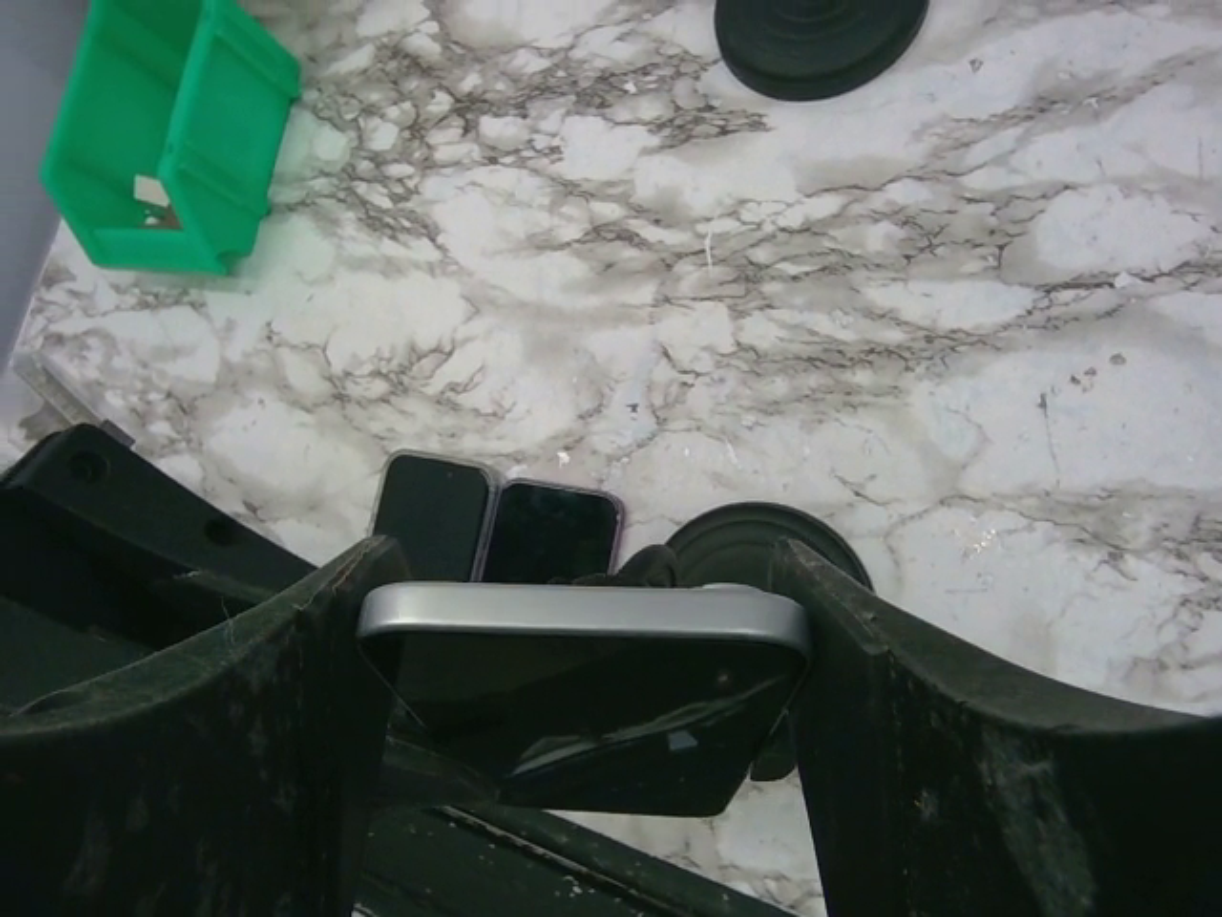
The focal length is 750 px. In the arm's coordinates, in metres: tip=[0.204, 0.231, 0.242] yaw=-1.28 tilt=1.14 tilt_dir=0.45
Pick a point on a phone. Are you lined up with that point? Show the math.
Phone: at (583, 660)
Going straight down, the gripper lands at: (769, 613)
Gap right in the picture ≈ 0.012 m (measured parallel to the ground, though from here the point appears left of the landing spot)
Gap up in the picture ≈ -0.018 m
Picture right, in the arm's axes = (cos(yaw), sin(yaw)) = (cos(-1.28), sin(-1.28)) = (0.287, -0.958)
Picture up, in the arm's axes = (-sin(yaw), cos(yaw)) = (0.958, 0.287)
Move = gap right * picture right + gap up * picture up = 0.012 * (0.287, -0.958) + (-0.018) * (0.958, 0.287) = (-0.014, -0.017) m
New position = tip + move = (0.204, 0.231) + (-0.014, -0.017) = (0.190, 0.214) m
Length of the move = sqrt((-0.014)^2 + (-0.017)^2) = 0.022 m
Lined up (within 0.02 m)? 0.022 >= 0.02, so no
